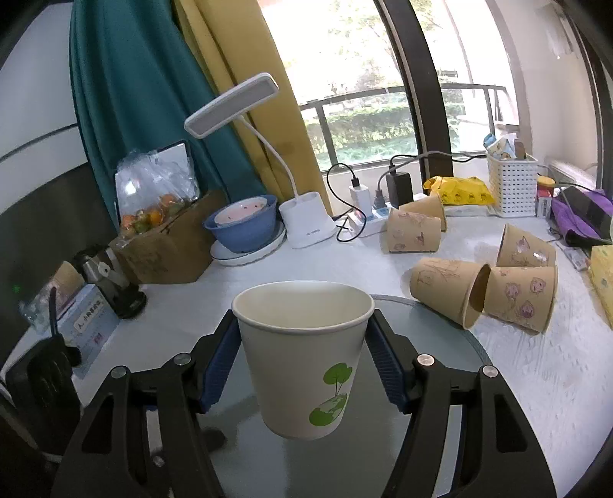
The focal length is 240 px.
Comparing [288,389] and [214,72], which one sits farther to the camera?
[214,72]

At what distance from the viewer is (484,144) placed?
13.30 inches

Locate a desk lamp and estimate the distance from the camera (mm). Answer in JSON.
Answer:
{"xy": [306, 221], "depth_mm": 481}

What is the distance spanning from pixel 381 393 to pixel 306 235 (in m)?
0.35

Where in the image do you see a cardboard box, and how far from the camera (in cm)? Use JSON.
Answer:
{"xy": [172, 238], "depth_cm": 40.2}

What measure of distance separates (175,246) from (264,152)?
26.5cm

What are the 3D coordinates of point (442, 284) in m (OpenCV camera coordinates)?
(0.142, 0.034, 0.208)

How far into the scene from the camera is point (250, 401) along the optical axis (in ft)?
0.66

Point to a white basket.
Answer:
(511, 185)

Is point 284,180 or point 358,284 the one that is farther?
point 284,180

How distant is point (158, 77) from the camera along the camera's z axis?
0.38 m

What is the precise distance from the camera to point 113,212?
18.76 inches

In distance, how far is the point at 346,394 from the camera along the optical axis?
0.325ft

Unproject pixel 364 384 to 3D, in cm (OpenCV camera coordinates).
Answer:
(5.8, 12.5, 19.0)

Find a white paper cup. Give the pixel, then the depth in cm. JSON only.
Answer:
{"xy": [306, 360], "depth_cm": 8.2}

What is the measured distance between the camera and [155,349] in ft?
0.97

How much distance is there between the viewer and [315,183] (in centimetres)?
49.4

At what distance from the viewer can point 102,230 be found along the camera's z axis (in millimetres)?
457

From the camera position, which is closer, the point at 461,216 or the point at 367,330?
the point at 367,330

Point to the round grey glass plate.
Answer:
(452, 417)

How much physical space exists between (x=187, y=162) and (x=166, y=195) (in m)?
0.10

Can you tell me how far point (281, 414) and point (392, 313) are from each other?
0.656 ft

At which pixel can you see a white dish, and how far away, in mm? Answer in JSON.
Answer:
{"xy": [248, 258], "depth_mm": 452}
